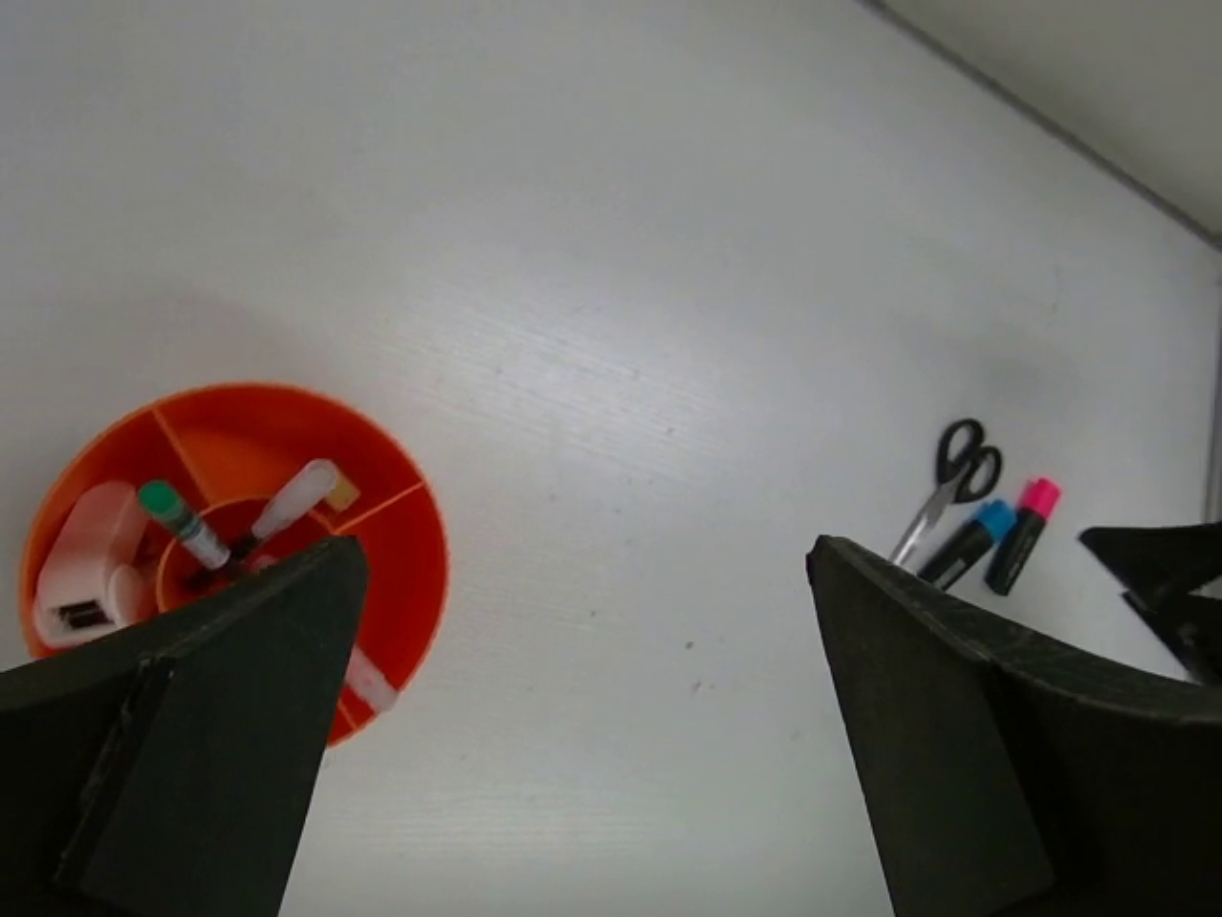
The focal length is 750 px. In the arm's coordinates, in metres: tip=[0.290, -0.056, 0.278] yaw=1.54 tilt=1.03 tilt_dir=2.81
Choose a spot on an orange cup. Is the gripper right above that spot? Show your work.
Orange cup: pixel (226, 444)
Going straight down, the gripper lands at: (413, 538)
Offset right in the picture ≈ -0.073 m
Offset up in the picture ≈ 0.041 m
Picture right, in the arm's axes = (cos(yaw), sin(yaw)) = (cos(1.54), sin(1.54)) = (0.031, 1.000)
Picture up, in the arm's axes = (-sin(yaw), cos(yaw)) = (-1.000, 0.031)
Move = offset right × picture right + offset up × picture up = -0.073 × (0.031, 1.000) + 0.041 × (-1.000, 0.031) = (-0.043, -0.072) m
Target = tip + move = (0.290, -0.056) + (-0.043, -0.072) = (0.247, -0.128) m
Distance to move = √((-0.043)² + (-0.072)²) = 0.084 m
Lined up (within 0.02 m)? 0.084 ≥ 0.02, so no
